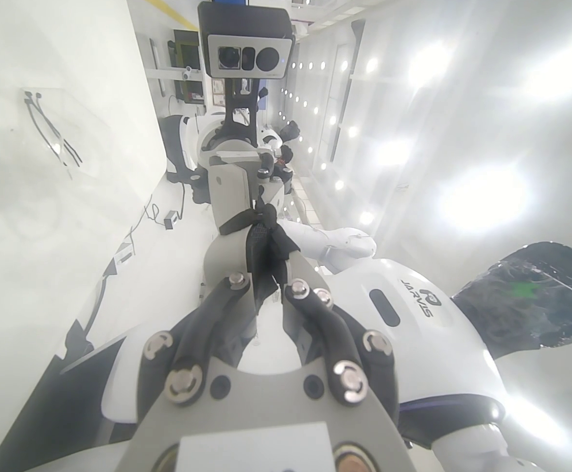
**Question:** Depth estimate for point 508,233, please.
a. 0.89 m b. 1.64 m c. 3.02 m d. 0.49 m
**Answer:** c

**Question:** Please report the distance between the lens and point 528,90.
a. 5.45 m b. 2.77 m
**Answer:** b

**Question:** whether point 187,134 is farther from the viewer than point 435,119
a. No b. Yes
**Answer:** a

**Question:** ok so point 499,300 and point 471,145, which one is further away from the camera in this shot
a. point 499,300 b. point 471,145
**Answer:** b

